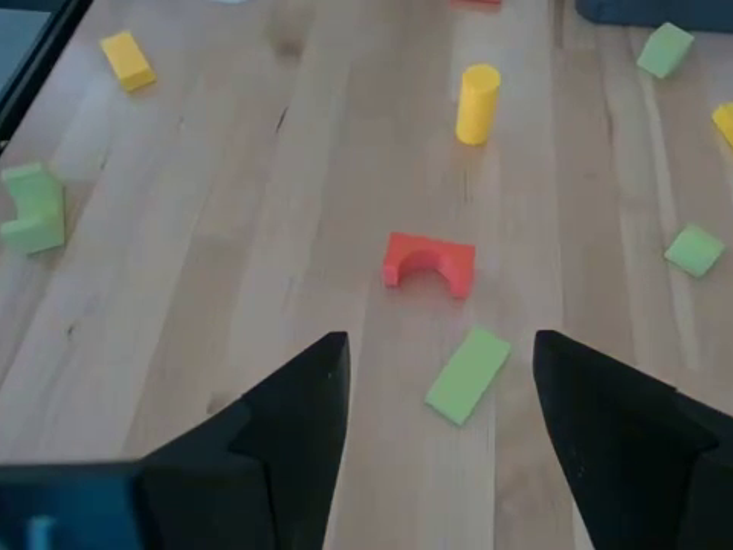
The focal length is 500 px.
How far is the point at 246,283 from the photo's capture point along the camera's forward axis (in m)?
0.376

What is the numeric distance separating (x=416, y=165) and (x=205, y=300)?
19.8 centimetres

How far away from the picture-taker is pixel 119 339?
36.2 centimetres

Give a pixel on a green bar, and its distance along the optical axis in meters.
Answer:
[466, 375], 0.321 meters

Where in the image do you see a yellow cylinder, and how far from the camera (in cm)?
[478,104], 38.2 cm

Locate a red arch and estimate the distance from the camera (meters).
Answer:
(426, 262), 0.357 meters

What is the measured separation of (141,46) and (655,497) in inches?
22.13

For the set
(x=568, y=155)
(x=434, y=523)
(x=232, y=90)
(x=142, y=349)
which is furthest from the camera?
(x=232, y=90)

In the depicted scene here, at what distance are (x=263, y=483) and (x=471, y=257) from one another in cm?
30.0

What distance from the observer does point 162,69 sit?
0.479m

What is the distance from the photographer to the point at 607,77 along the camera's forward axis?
448 mm

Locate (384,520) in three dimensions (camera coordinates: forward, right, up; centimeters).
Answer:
(29.9, 1.1, -14.8)

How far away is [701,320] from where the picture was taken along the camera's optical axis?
33.9 centimetres

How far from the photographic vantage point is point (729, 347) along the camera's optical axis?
0.329 m

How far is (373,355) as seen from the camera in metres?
0.345

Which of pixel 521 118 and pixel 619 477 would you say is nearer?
pixel 619 477

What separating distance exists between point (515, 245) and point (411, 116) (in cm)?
15.2

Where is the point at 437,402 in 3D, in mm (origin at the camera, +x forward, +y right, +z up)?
(316, 46, -82)

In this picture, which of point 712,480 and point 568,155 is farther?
point 568,155

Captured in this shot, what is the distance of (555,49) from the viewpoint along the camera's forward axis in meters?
0.466
